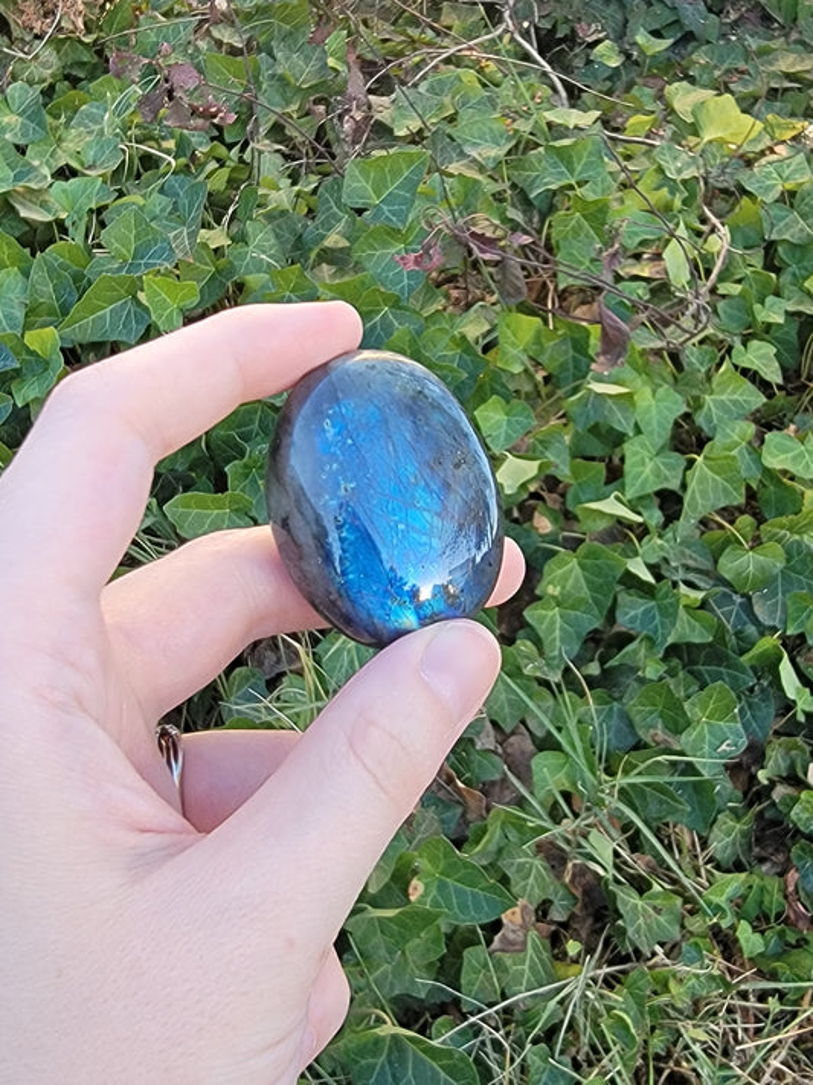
how far is the point at x=160, y=234 from the labradorite palm stone located at x=383, y=498 in real life
A rough figure will do.
Answer: 15 cm
Compute the depth of the point at x=46, y=350 in camera coordinates. A rough figure will do.
Answer: 40 cm
Guess how far the point at x=362, y=820 is from the lens. A rough figure will do.
Answer: 26 cm
What depth does the camera see the labradorite palm stone located at x=383, y=498 at? A rough figure will do.
Answer: 29 cm
Calculate the distance from the point at x=46, y=350 to the point at x=246, y=559. A rough figure will do.
Answer: 10 cm
How far from the camera would you say the point at x=246, y=559 is? A rough figure will do.
Answer: 33 cm
